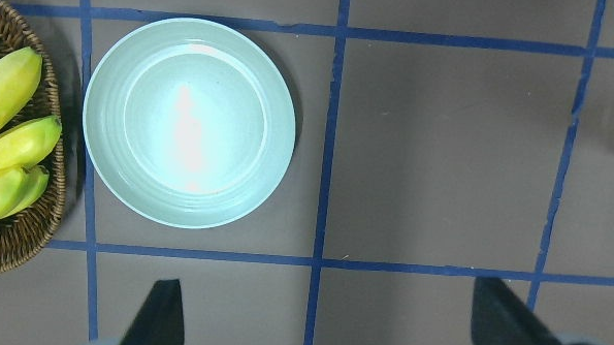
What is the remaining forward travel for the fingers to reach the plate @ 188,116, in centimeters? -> 32
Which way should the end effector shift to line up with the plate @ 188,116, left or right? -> left
